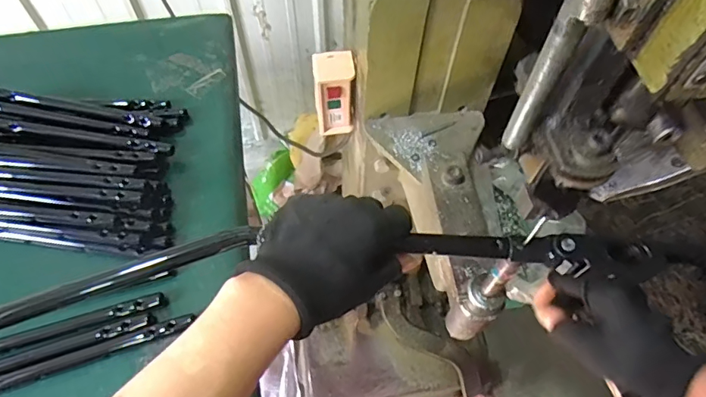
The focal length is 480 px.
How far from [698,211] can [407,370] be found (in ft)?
2.427

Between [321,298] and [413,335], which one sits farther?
[413,335]

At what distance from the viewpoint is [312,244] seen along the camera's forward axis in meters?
0.306

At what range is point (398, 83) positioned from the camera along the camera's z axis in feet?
1.818

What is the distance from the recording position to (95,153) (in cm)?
58.2

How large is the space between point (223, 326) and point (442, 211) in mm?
292

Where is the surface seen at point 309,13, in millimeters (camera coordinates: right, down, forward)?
(-107, -456, 1178)

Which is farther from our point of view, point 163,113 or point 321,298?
point 163,113

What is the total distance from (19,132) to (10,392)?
0.305 metres

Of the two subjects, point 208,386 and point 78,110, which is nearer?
point 208,386

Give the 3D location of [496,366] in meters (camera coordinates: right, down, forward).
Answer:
(0.376, 0.440, 1.253)

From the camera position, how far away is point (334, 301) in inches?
11.94

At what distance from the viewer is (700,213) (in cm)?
61.9

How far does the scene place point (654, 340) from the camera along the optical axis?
0.362 m

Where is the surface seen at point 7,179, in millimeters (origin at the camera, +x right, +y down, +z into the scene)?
(-401, -22, 555)

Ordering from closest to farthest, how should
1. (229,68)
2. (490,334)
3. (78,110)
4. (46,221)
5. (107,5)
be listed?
(46,221)
(78,110)
(229,68)
(107,5)
(490,334)

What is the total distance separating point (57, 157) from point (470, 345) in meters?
0.935

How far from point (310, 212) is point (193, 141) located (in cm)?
38.0

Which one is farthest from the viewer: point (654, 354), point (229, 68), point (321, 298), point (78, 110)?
point (229, 68)

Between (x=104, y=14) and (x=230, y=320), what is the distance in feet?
3.577

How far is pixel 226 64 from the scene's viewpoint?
2.285 feet

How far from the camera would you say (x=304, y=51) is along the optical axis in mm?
1262

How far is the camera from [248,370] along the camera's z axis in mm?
261
